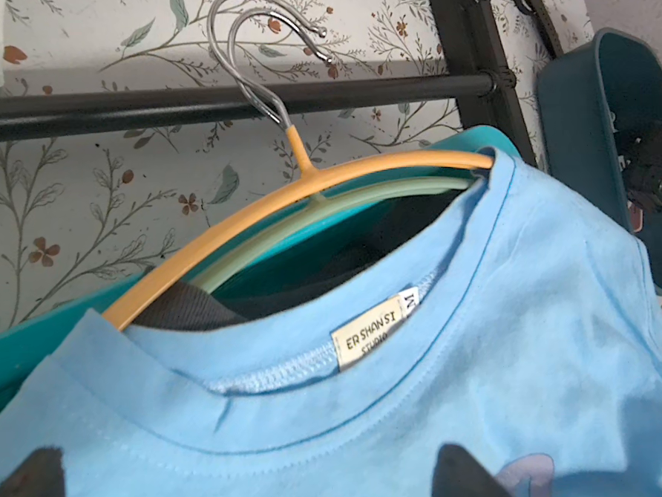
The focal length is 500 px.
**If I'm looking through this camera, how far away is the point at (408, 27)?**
420 mm.

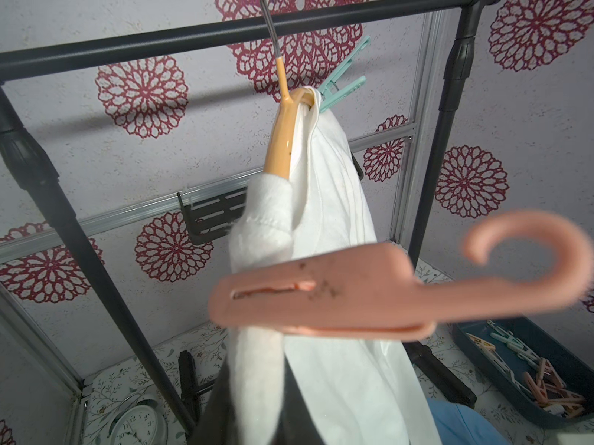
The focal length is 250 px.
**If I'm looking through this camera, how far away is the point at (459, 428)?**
446 mm.

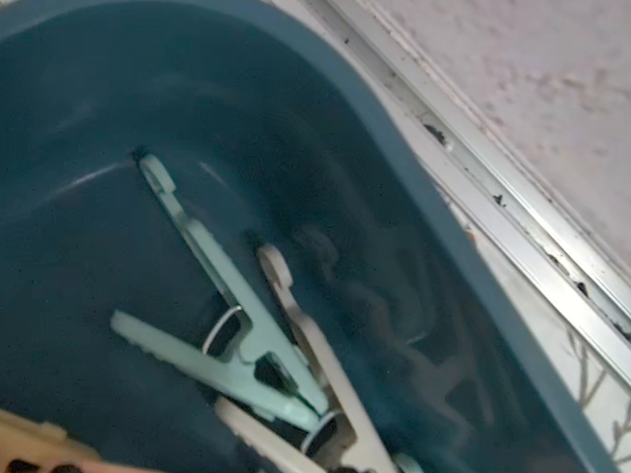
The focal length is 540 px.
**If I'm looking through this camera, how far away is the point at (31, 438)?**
119 mm.

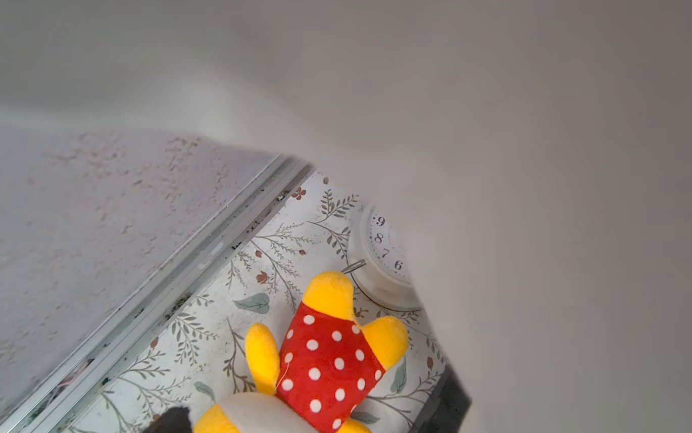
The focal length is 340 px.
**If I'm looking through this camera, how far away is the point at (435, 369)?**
299 mm.

